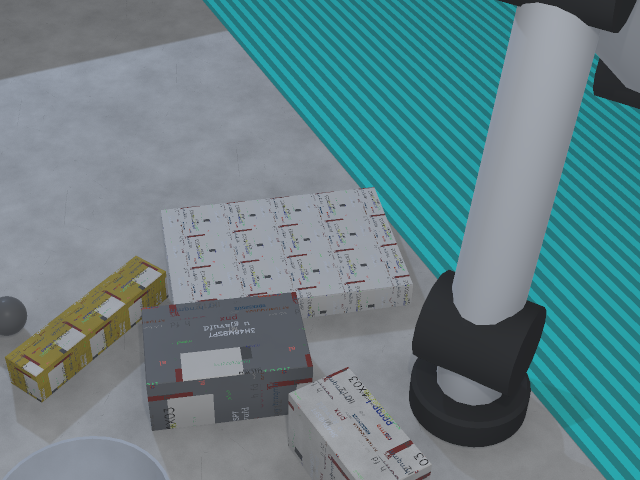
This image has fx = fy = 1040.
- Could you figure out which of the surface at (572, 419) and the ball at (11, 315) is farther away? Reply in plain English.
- I'd go with the surface at (572, 419).
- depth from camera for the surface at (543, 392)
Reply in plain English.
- The camera is 1.86 m from the surface at (543, 392).
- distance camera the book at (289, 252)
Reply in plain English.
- About 1.12 m.
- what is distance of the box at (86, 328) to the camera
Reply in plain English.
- Maybe 1.01 m.
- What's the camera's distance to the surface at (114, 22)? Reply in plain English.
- I'd estimate 1.55 m.
